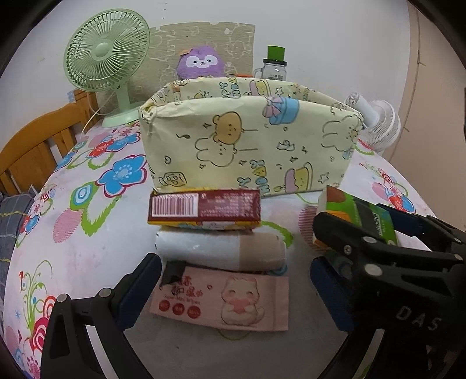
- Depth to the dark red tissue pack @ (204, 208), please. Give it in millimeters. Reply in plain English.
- The dark red tissue pack @ (204, 208) is at a depth of 106 mm.
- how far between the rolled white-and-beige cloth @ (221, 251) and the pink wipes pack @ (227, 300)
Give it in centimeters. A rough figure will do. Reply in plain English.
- The rolled white-and-beige cloth @ (221, 251) and the pink wipes pack @ (227, 300) sit about 3 cm from each other.
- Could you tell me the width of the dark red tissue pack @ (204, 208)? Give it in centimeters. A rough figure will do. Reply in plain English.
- To fit around the dark red tissue pack @ (204, 208), the fingers should spread 2 cm.
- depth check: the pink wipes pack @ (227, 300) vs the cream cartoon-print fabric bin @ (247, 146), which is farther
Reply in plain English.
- In this photo, of the pink wipes pack @ (227, 300) and the cream cartoon-print fabric bin @ (247, 146), the more distant one is the cream cartoon-print fabric bin.
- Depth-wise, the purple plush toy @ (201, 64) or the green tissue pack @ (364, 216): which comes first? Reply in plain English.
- Of the purple plush toy @ (201, 64) and the green tissue pack @ (364, 216), the camera is closer to the green tissue pack.
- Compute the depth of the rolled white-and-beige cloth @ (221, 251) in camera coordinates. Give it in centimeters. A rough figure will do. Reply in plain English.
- In camera coordinates, the rolled white-and-beige cloth @ (221, 251) has a depth of 12 cm.
